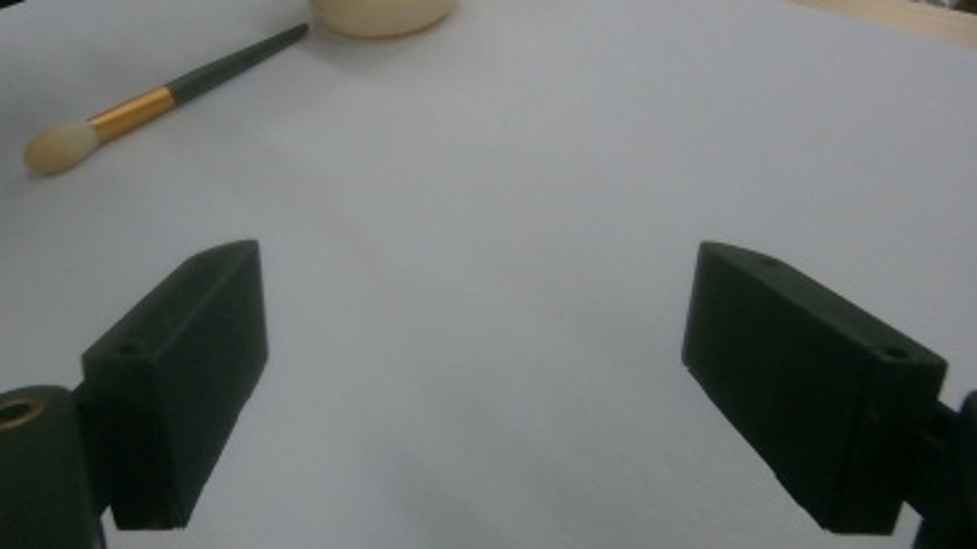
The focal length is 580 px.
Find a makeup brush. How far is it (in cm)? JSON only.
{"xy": [67, 143], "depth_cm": 29.3}
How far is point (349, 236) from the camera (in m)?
0.249
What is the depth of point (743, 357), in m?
0.085
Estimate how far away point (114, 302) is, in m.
0.233
